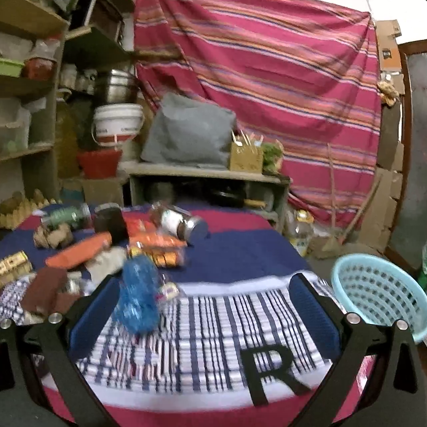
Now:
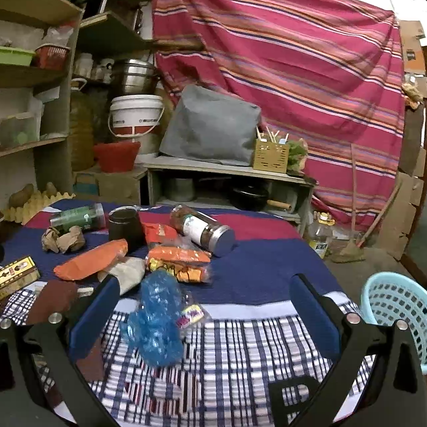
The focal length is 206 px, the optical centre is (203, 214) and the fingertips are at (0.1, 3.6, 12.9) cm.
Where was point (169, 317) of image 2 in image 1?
[146, 291]
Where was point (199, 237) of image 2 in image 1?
[175, 229]
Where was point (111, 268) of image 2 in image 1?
[97, 255]
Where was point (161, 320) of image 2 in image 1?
[140, 293]
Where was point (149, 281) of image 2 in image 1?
[130, 263]
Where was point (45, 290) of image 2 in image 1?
[38, 278]
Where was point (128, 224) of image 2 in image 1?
[112, 218]
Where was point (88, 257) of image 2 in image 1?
[76, 249]
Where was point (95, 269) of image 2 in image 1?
[83, 258]
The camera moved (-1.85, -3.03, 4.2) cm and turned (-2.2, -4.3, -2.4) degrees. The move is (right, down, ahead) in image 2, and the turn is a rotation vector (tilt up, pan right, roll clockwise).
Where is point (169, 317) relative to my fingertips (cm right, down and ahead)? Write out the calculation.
Match in image 1: (146, 291)
Lens distortion: too large to triangulate
Estimated depth ≈ 20.1 cm
Right of the camera ≈ -3.7 cm
Down from the camera ≈ 11.1 cm
From the fingertips = (right, down, depth) - fingertips = (-3.7, 11.1, 20.1) - (0.1, 3.6, 12.9) = (-3.8, 7.5, 7.2) cm
Between the fingers? no
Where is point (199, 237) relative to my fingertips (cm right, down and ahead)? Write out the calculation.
Match in image 1: (175, 229)
Lens distortion: small
Corrected for the turn = (175, 229) rotated by (2.2, 4.3, 2.4) degrees = (190, 220)
Shift in y = 220 - 237 = -17 px
Pixels from centre = 220 - 214 = 6 px
Depth = (focal length · move down - pixels from centre · move ahead) / shift = (206 · (-3.03) - 6 · 4.2) / (-17) = (-624.18 - 25.2) / (-17) = -649.38 / (-17) = 38.2 cm
Right of the camera ≈ -0.6 cm
Down from the camera ≈ 4.2 cm
From the fingertips = (right, down, depth) - fingertips = (-0.6, 4.2, 38.2) - (0.1, 3.6, 12.9) = (-0.7, 0.6, 25.3) cm
Between the fingers? no
